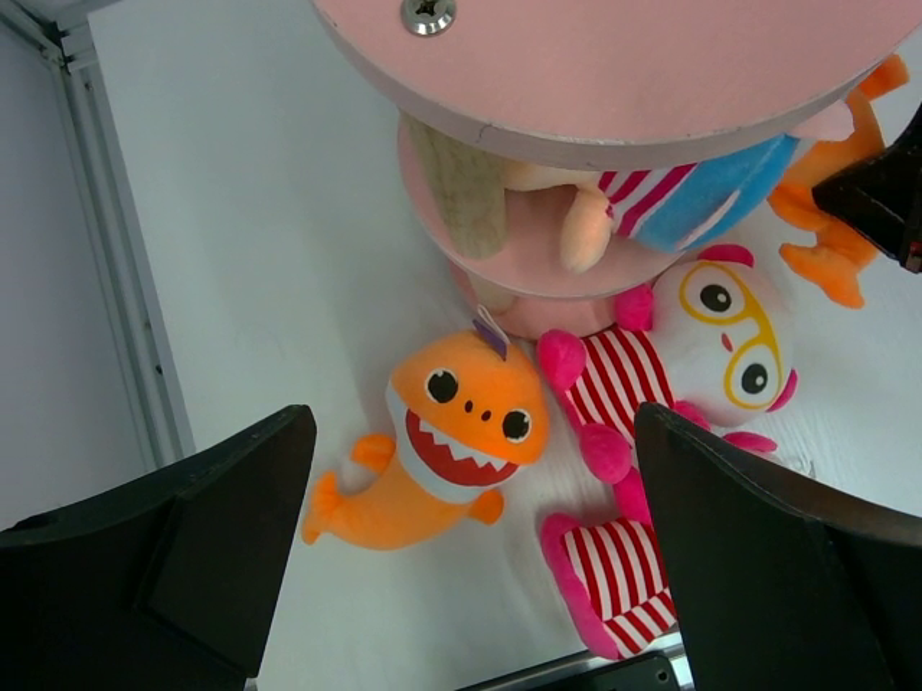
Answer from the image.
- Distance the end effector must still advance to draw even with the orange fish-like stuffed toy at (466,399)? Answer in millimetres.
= 135
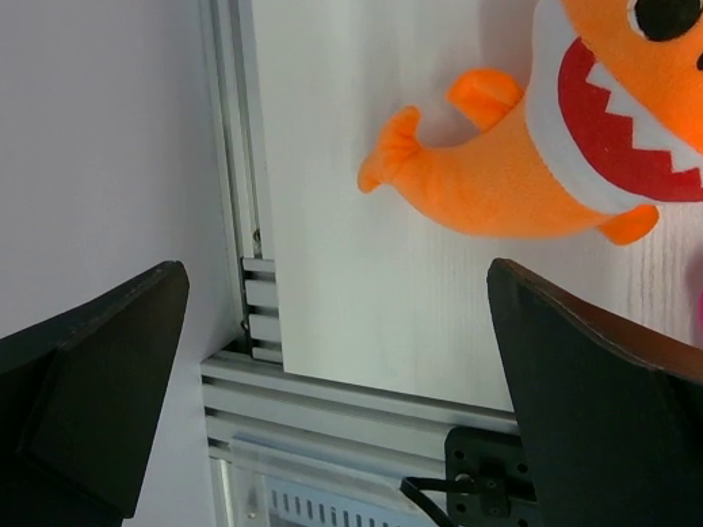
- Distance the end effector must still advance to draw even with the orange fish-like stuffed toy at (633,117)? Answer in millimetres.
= 72
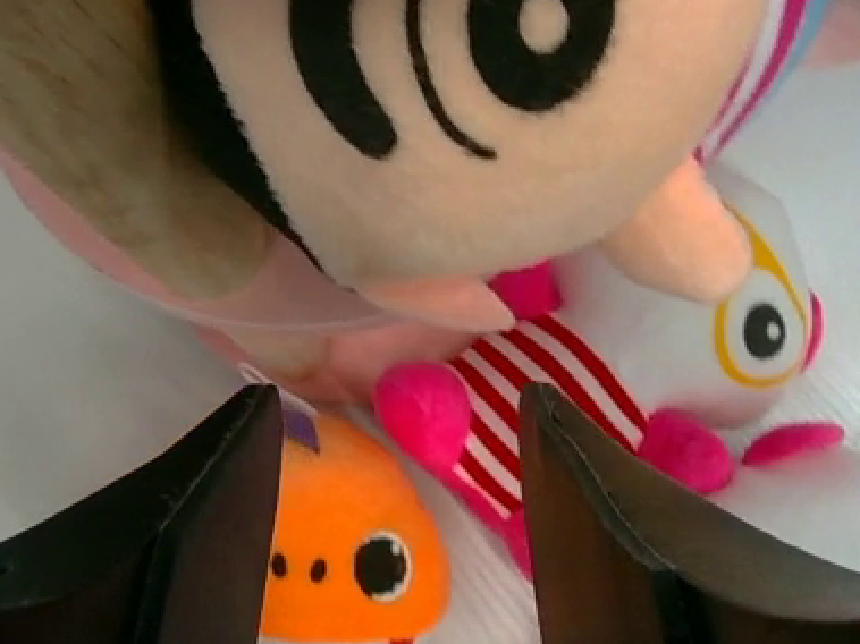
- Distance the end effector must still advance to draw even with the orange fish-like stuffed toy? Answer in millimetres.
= 41
